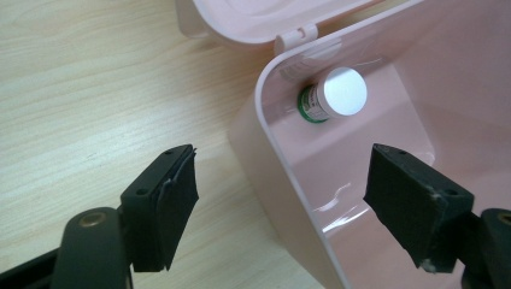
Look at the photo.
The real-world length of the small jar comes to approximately 6.4 cm.
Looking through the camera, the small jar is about 20.7 cm away.
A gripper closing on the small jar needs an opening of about 3.3 cm.
